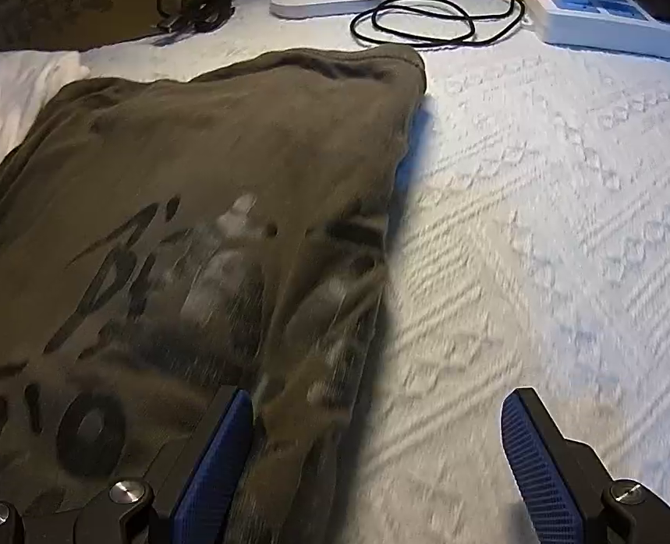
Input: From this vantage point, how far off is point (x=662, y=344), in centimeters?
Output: 14.7 centimeters.
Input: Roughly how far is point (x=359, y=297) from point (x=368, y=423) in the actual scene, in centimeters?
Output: 4.1 centimeters.
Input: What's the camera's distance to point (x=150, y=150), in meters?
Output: 0.213 meters.
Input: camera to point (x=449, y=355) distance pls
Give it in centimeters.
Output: 15.9 centimeters.
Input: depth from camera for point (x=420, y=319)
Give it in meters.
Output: 0.168 meters.
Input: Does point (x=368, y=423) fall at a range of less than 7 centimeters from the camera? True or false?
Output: False.
